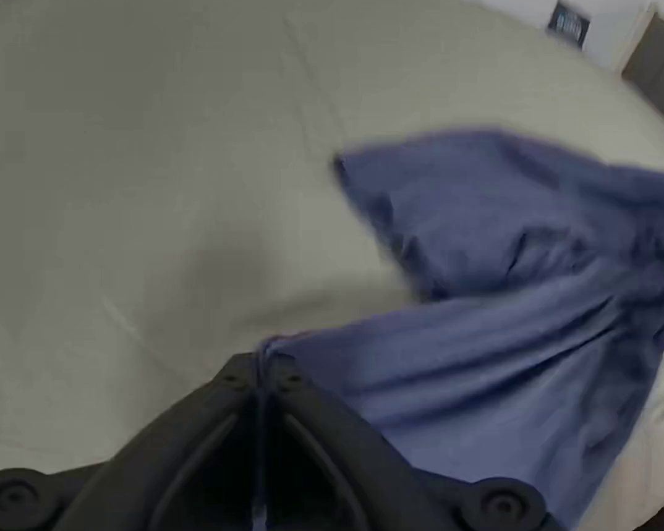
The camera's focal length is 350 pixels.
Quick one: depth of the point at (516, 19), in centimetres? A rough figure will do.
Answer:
80
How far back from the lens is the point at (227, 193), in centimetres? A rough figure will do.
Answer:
24
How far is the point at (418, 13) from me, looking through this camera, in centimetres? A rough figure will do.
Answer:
54
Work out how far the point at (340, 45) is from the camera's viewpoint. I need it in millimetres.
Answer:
380
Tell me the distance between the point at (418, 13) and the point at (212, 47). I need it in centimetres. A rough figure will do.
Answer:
44
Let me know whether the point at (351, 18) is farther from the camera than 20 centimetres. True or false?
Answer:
True.
